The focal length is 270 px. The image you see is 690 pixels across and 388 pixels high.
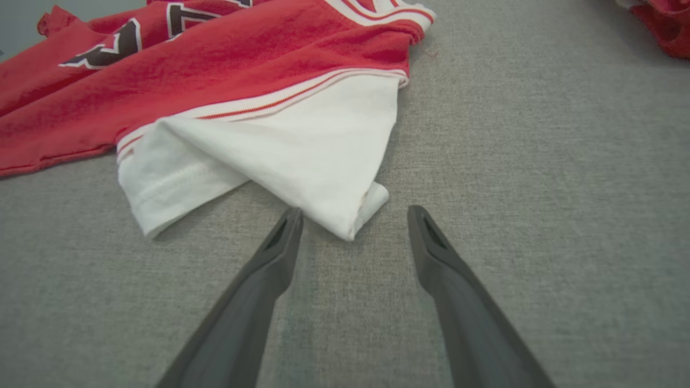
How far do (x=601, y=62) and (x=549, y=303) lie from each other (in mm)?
155

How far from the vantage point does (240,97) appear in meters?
0.155

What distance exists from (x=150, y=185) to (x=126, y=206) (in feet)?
0.110

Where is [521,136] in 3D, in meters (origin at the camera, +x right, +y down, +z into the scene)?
(0.087, -0.028, 0.128)

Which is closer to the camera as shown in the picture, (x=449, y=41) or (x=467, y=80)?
(x=467, y=80)

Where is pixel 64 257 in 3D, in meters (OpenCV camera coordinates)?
(-0.141, 0.033, 0.128)

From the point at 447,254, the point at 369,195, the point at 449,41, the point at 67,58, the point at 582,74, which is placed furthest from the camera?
the point at 67,58

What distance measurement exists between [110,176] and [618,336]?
0.243 m

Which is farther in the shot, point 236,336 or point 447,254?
point 447,254

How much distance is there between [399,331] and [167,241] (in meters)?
0.110

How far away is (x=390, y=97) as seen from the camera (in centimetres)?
13.6

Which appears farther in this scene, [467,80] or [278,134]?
[467,80]

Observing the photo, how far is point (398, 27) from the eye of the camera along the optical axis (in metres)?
0.156

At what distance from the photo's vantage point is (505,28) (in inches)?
7.14

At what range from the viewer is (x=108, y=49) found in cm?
18.6

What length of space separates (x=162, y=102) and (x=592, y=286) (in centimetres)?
23.7

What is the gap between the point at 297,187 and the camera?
0.112 meters

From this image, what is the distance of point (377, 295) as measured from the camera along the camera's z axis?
10.1 centimetres

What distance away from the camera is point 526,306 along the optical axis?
92mm

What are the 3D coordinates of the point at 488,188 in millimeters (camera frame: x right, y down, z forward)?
(64, -2, 116)

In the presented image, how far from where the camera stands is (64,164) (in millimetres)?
160

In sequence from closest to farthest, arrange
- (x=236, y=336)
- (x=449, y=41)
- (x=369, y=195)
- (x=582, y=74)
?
(x=236, y=336) → (x=369, y=195) → (x=582, y=74) → (x=449, y=41)

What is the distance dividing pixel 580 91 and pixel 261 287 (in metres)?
0.184
